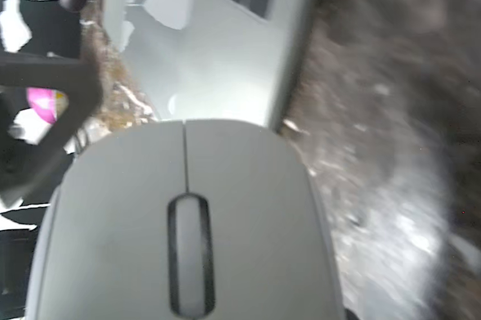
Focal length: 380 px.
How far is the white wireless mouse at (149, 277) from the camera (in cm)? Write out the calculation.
Real span ≈ 5.8 cm
Endpoints: (31, 277), (337, 277)
Span in the image = 337 - 31 = 306 px
Distance = focal length · real span / span in the image = 380 · 5.8 / 306 = 7.2 cm
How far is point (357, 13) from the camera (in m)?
0.111
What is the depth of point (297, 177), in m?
0.079
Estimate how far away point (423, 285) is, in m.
0.096
